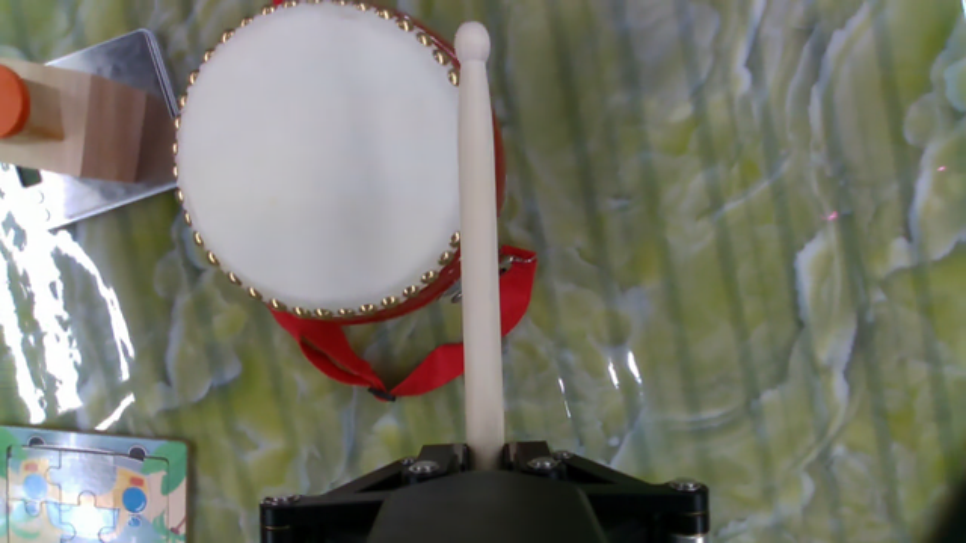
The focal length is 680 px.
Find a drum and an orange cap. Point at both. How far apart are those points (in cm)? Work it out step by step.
Drum: at (317, 174), depth ≈ 35.2 cm
Orange cap: at (15, 95), depth ≈ 35.7 cm
Difference in the image plane ≈ 16.6 cm
Depth difference = 35.7 - 35.2 = 0.5 cm
Distance = sqrt(difference in the image plane^2 + depth difference^2) = sqrt(16.6^2 + 0.5^2) = 16.6 cm
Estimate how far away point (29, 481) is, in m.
0.499
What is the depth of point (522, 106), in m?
0.454
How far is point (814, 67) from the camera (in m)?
0.441
